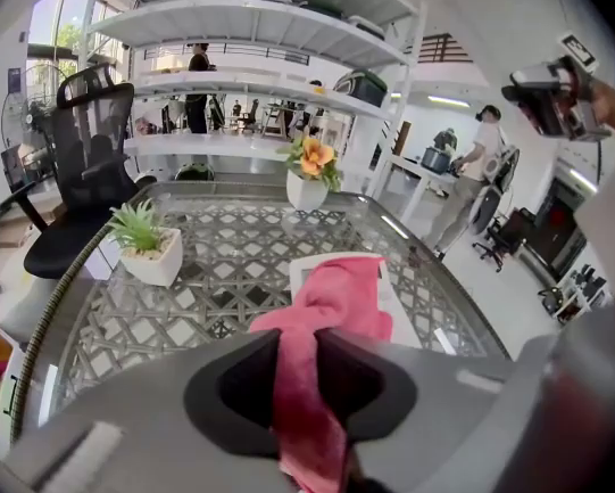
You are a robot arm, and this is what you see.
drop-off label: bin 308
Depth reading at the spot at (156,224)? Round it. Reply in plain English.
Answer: The camera is 0.13 metres from the spot at (156,224).
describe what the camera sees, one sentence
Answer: A gripper holds a piece of fabric over a glass-topped table with two small potted plants, with chairs, shelves and people in the room behind.
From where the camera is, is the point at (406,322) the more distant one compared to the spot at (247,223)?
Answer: No.
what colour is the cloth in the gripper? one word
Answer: Pink
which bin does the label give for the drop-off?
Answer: The label gives bin 308.
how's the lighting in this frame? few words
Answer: Bright, with daylight and ceiling lights
